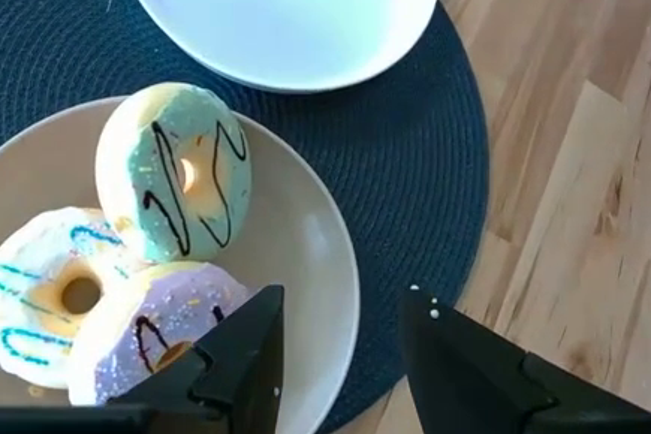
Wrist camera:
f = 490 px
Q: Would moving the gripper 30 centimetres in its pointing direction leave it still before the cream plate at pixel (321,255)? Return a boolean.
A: False
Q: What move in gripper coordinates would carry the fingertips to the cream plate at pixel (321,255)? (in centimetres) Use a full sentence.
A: In the end effector's own frame, reaching the cream plate at pixel (321,255) takes a move of 0.4 centimetres to the left, 4.7 centimetres down and 14.4 centimetres forward.
